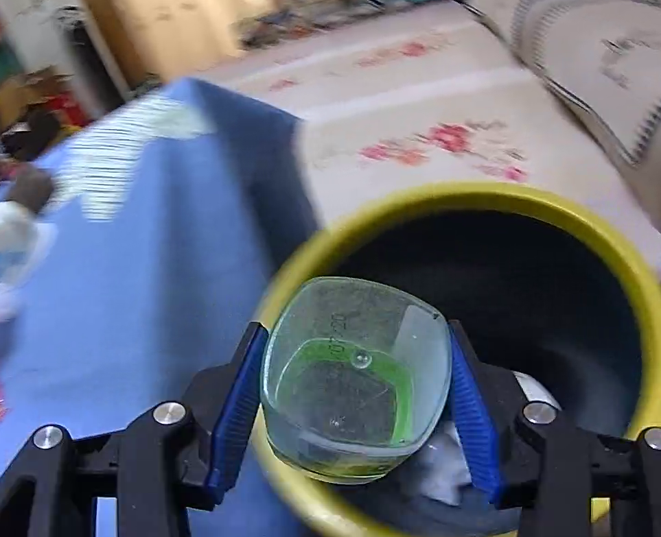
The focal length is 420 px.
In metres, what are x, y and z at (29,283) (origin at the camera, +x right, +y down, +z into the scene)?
(-0.255, 0.019, 0.292)

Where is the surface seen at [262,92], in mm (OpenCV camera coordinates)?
(-310, -776, 1744)

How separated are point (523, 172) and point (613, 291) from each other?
824 mm

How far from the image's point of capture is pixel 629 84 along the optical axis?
0.647 metres

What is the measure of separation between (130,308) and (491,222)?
0.242 metres

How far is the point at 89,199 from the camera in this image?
1.129 feet

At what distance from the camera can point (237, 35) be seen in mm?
2340

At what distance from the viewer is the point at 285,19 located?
222.0 centimetres

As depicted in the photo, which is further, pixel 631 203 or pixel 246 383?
pixel 631 203

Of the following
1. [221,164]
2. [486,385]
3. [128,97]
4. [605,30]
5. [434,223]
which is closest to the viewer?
[486,385]

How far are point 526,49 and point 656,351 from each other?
1.316 meters

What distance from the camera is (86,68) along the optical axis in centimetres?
198.8

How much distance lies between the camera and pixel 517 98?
1.150 m

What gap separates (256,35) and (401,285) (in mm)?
2494

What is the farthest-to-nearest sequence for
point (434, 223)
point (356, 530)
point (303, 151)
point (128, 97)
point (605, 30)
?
point (128, 97)
point (303, 151)
point (605, 30)
point (434, 223)
point (356, 530)

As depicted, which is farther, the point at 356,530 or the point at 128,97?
the point at 128,97

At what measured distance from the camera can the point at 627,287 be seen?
0.652ft

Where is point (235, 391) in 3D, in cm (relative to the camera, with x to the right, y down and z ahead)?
(-2.1, 2.8, 9.0)

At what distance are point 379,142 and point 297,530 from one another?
113.9 centimetres

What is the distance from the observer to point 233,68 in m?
2.152

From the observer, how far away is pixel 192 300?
0.258 m

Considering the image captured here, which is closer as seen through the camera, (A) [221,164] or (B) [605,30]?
(A) [221,164]

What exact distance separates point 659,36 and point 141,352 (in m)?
1.125
